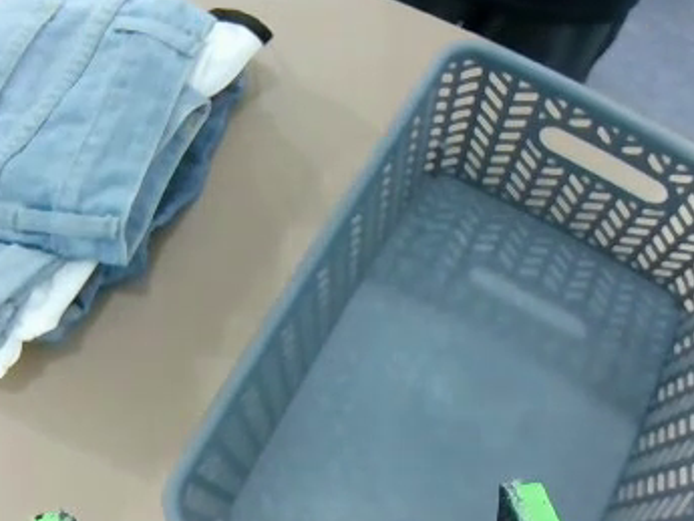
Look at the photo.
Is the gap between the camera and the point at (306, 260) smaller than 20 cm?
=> no
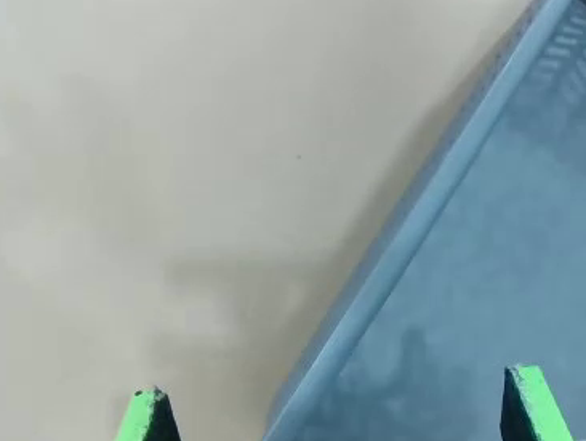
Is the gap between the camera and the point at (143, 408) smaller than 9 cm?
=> no
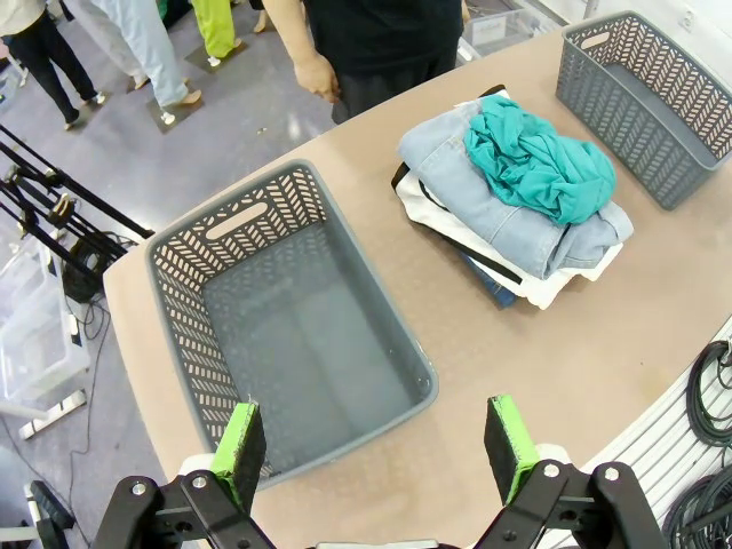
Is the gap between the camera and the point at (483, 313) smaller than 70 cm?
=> yes
